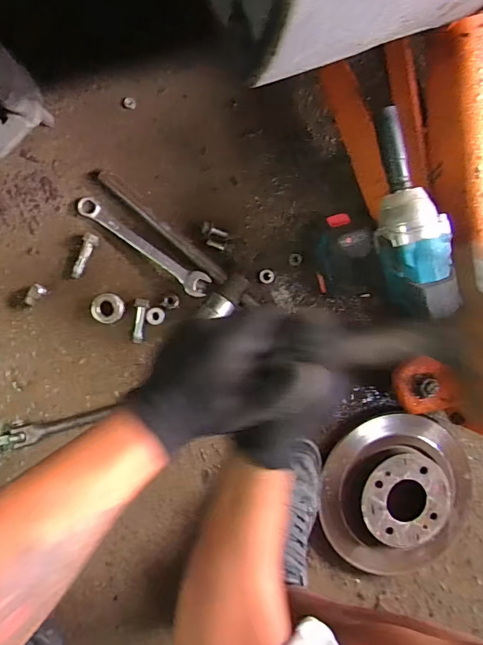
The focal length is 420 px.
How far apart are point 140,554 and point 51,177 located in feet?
1.742

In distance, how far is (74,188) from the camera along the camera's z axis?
56.8cm

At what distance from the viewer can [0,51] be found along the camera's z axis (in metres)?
0.473

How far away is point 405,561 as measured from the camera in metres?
0.644

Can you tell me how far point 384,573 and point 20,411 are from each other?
0.576 m

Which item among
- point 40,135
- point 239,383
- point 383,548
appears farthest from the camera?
point 383,548

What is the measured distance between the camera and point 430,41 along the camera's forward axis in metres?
0.435

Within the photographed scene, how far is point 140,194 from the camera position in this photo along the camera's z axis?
0.583 metres

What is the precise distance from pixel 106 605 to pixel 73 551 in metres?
0.421

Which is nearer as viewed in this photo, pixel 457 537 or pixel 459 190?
pixel 459 190

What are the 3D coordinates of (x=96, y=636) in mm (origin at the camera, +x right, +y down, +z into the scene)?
(-201, 434, 586)

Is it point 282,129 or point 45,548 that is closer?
point 45,548

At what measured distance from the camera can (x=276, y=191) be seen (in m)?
0.610

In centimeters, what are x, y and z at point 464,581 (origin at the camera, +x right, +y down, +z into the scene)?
(35.8, 41.6, 68.0)

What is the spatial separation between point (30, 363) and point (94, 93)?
376 millimetres

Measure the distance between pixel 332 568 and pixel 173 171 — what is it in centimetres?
63.3

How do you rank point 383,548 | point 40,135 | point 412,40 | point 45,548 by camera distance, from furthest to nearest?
point 383,548, point 40,135, point 412,40, point 45,548

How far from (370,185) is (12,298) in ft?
1.655

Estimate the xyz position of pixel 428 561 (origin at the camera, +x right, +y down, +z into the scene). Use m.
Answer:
(0.292, 0.373, 0.661)

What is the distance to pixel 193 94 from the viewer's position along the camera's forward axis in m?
0.594

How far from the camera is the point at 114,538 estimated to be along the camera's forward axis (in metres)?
0.588

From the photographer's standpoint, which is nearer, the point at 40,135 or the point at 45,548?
the point at 45,548

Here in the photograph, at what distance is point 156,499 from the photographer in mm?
600
